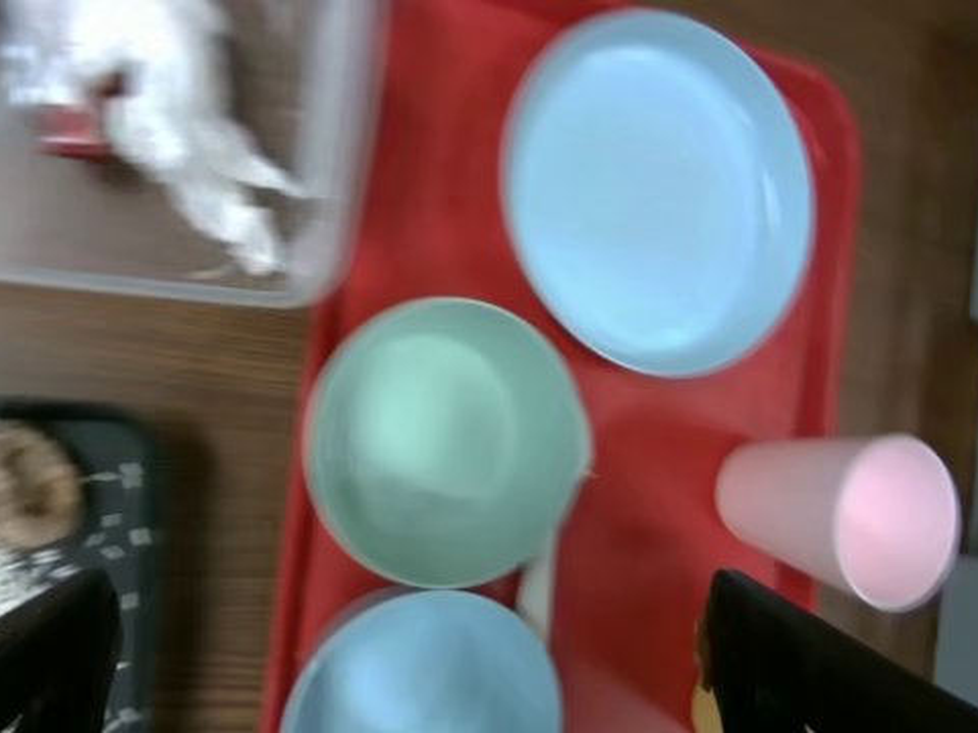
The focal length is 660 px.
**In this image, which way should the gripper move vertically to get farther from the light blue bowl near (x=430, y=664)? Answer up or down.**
up

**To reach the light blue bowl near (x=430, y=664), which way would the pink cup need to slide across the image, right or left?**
left

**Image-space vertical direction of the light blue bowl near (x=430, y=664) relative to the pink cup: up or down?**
down

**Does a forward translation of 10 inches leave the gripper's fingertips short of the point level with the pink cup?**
nope

